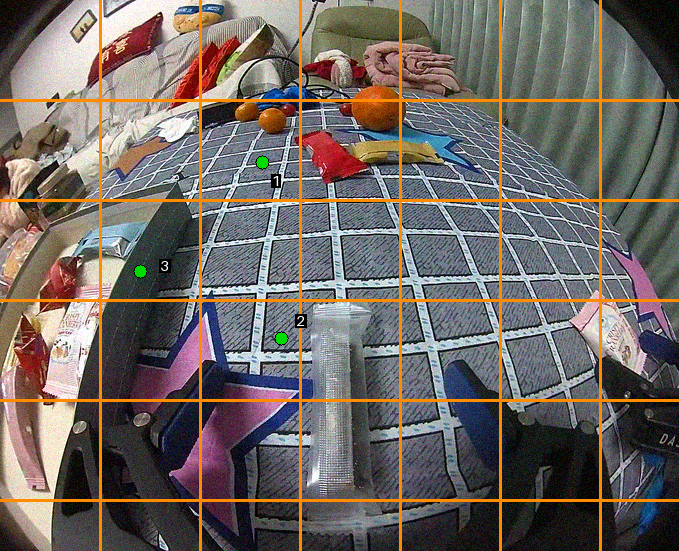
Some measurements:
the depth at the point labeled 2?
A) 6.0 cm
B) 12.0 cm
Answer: B
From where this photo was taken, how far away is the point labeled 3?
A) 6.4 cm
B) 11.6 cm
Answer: B
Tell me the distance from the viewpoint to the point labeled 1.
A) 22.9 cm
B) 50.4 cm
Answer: A
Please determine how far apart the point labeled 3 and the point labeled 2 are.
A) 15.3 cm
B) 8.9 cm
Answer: B
